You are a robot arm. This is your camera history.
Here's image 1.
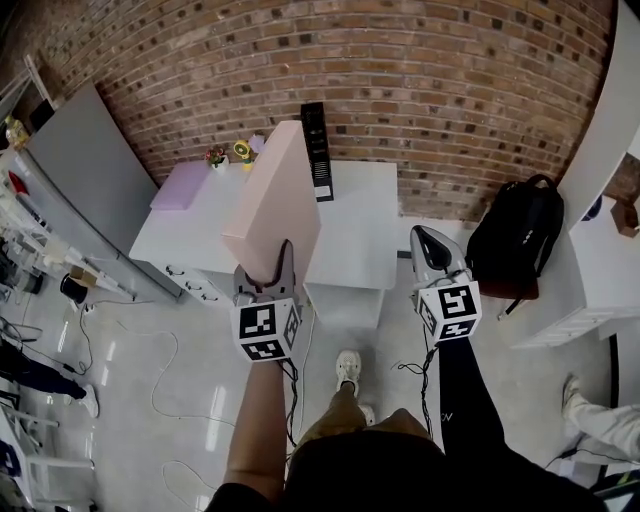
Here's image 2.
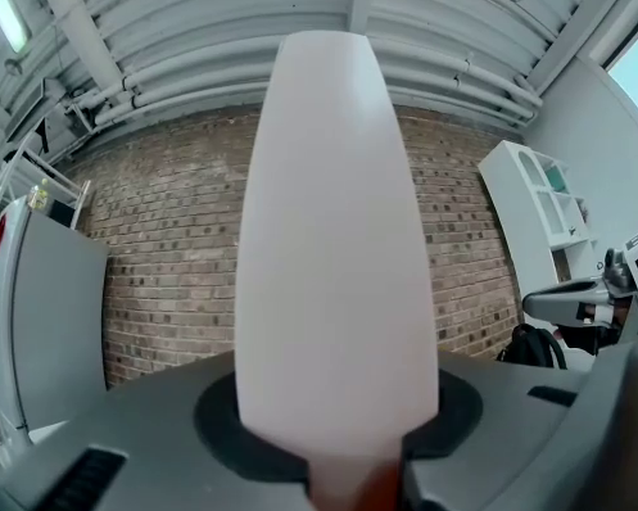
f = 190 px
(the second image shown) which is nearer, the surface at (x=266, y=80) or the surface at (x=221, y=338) the surface at (x=221, y=338)
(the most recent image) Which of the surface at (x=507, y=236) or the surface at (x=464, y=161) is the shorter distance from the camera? the surface at (x=507, y=236)
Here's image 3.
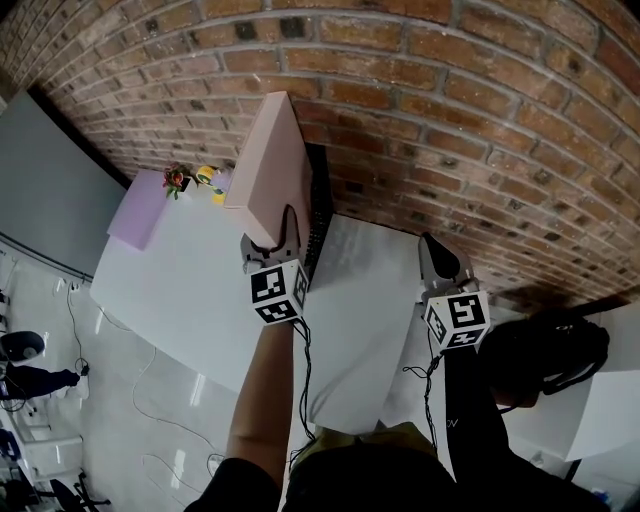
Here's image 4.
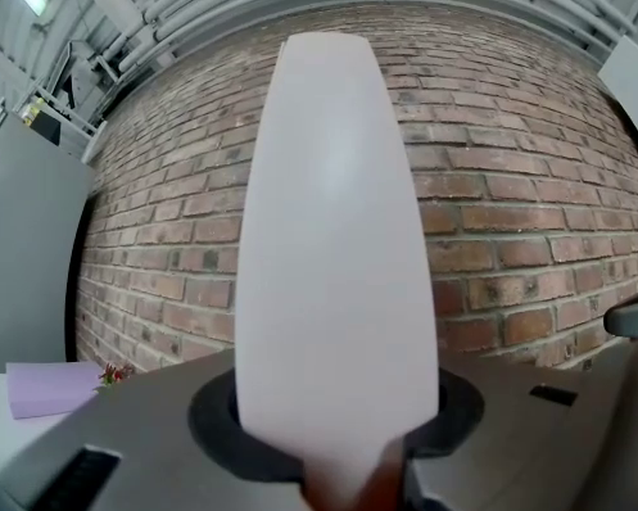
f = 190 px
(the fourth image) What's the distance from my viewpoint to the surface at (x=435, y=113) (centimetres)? about 29.4 cm
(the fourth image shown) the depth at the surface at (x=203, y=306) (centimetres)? about 33.6 cm
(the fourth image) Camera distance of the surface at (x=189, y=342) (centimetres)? about 33.1 cm
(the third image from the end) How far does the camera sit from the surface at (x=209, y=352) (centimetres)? about 76.5 cm
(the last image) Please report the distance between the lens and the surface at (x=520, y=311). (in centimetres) about 20.0 cm
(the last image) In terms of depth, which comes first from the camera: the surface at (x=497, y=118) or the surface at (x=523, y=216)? the surface at (x=523, y=216)
